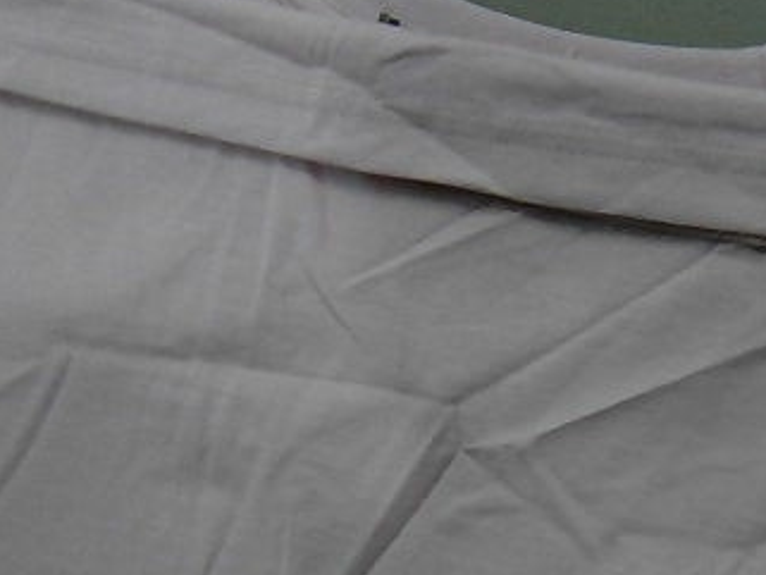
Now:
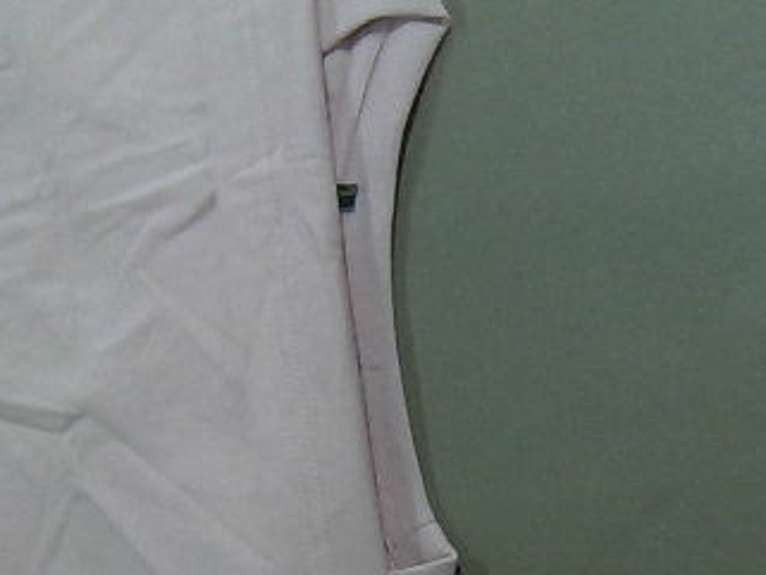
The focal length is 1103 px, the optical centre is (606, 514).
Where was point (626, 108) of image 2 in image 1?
out of view
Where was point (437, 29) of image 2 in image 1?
out of view
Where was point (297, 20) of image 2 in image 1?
out of view
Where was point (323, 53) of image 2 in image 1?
out of view
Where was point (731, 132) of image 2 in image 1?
out of view
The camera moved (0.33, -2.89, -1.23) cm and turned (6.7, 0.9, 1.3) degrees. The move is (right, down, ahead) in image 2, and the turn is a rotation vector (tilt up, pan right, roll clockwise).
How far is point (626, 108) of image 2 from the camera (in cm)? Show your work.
Match in image 1: out of view, so can't triangulate
Estimated depth ≈ 29.9 cm
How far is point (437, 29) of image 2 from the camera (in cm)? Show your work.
Match in image 1: out of view, so can't triangulate
Estimated depth ≈ 31.5 cm
